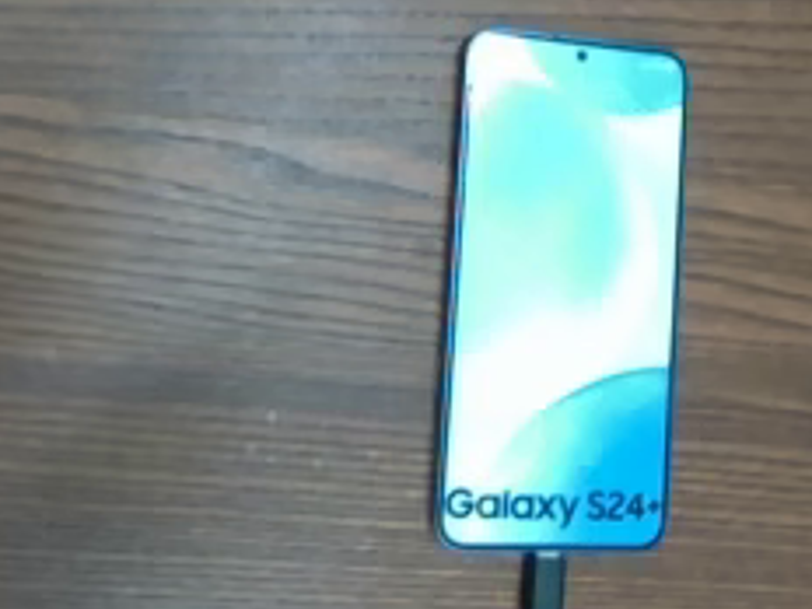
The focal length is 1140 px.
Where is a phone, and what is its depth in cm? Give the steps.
Position in the image: (575, 103)
Endpoints: (549, 548), (576, 41)
Size in pixels = √((576 − 549)² + (548 − 41)²) = 508 px
True size ≈ 15.6 cm
Distance from the camera = focal length × true size / size in pixels = 1140 × 15.6 / 508 = 35.0 cm
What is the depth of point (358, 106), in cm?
34.8
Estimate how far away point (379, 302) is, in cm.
34.5
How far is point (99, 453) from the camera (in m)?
0.322
